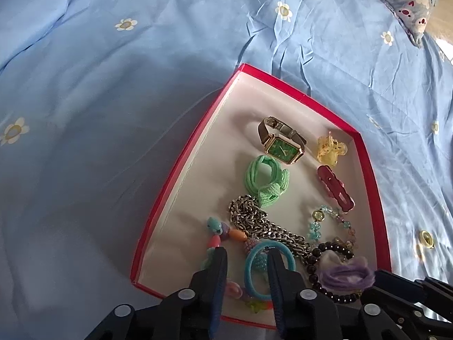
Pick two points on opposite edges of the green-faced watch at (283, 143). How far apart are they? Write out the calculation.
True size ~ 5.4 cm
Edges: (258, 127), (302, 156)
Apparent size = sqrt((302 - 258)**2 + (156 - 127)**2) = 53 px
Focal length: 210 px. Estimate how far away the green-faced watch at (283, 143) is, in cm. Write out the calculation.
Depth = focal length * true size / apparent size = 210 * 5.4 / 53 = 21.4 cm
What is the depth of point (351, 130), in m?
0.294
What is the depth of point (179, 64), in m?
0.260
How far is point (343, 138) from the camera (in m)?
0.297
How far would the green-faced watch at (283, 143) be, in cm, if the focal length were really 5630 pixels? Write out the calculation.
Depth = focal length * true size / apparent size = 5630 * 5.4 / 53 = 573.6 cm
